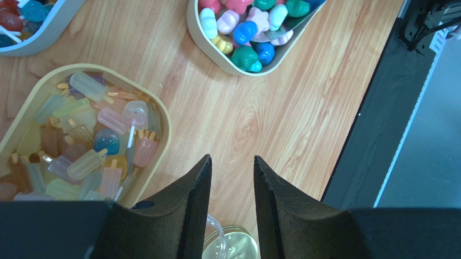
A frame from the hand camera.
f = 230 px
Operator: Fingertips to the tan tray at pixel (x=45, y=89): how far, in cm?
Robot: 15.1
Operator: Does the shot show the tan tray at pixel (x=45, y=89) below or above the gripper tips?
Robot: above
